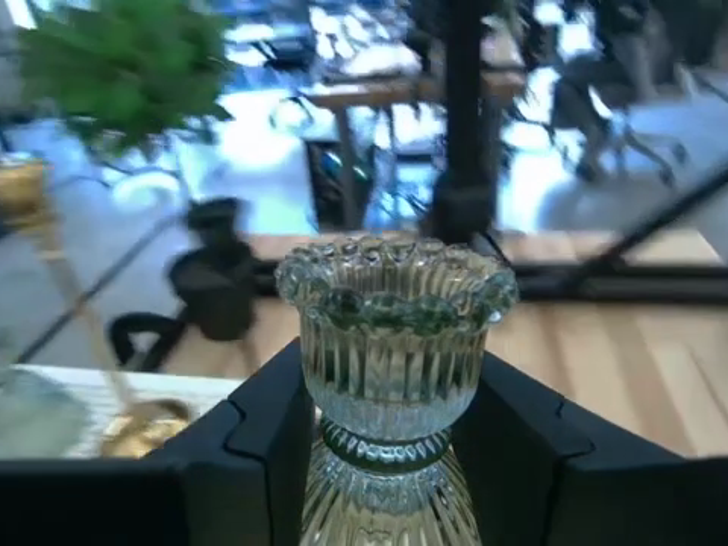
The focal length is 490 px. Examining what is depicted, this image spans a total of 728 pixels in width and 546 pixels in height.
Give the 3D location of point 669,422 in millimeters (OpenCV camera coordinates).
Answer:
(300, 147, 496)

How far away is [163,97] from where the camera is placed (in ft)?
1.482

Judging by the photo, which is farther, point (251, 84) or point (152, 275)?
point (251, 84)

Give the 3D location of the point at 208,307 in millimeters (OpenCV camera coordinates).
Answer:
(-200, 44, 620)

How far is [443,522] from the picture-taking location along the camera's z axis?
90 millimetres

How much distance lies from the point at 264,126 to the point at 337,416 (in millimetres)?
4928

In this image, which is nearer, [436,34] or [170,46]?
[170,46]

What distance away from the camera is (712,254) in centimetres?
72.1

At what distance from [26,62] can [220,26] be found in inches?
7.16

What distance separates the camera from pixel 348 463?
0.294 ft

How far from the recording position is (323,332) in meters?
0.078

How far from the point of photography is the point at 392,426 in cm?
8.3

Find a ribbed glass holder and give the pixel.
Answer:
(392,364)

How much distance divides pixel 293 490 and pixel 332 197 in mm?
2700

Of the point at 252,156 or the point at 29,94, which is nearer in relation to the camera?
the point at 29,94

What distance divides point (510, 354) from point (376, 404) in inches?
21.57

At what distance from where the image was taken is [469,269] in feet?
0.293

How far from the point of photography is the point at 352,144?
6.980ft
